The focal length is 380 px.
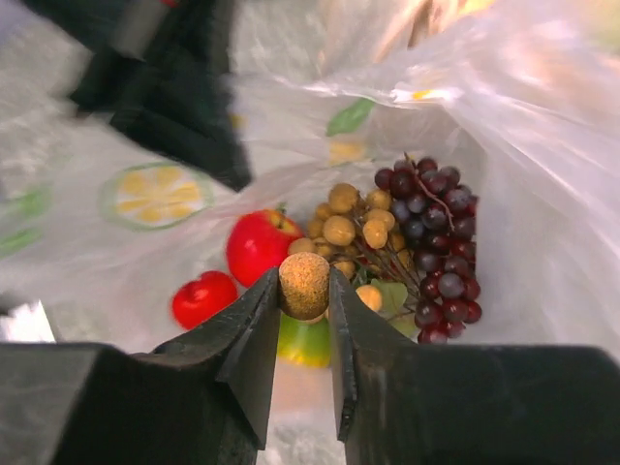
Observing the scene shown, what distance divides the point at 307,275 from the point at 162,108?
0.13 metres

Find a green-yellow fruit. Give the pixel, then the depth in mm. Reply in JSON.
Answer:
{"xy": [305, 342], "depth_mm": 330}

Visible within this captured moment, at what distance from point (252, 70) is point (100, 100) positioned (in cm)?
31.6

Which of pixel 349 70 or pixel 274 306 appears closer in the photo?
pixel 274 306

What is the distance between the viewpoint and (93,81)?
0.17 metres

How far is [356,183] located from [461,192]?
0.13 m

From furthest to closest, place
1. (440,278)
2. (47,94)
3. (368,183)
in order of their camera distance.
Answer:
1. (47,94)
2. (368,183)
3. (440,278)

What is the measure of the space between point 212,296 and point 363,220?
15.2 cm

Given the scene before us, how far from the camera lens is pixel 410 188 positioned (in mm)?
334

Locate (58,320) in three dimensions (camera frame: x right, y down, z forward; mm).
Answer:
(-321, 111, 467)

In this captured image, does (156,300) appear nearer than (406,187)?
No

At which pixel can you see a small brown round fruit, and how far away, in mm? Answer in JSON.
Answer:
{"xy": [303, 283], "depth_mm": 142}

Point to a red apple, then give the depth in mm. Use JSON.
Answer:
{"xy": [257, 244], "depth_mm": 342}

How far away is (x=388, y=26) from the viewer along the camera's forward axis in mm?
329

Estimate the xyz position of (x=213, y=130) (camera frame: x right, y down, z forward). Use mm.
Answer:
(-57, -55, 207)

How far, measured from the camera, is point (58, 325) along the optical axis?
466 mm

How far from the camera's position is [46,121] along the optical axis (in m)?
0.52

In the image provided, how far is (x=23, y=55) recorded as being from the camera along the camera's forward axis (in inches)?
21.57

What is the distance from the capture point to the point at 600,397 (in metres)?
0.03

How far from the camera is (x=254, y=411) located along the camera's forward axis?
9.5cm

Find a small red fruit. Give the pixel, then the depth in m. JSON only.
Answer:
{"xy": [201, 296], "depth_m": 0.342}
